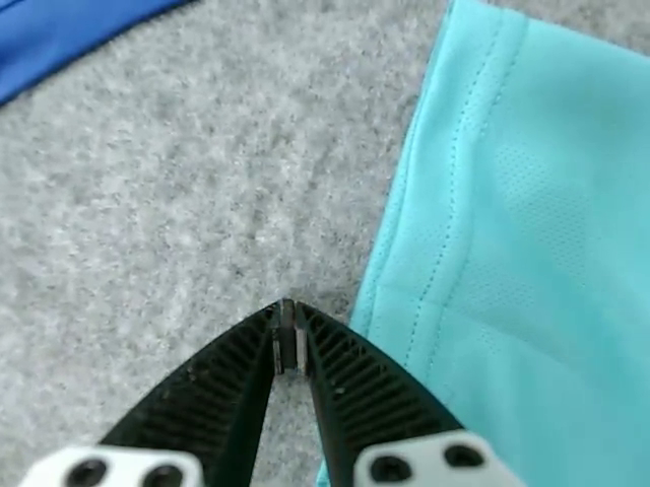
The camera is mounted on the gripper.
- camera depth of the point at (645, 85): 121 millimeters
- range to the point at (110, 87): 124 millimeters
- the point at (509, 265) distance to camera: 122 millimeters
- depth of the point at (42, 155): 126 millimeters
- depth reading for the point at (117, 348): 129 millimeters
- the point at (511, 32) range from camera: 121 millimeters
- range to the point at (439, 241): 122 millimeters
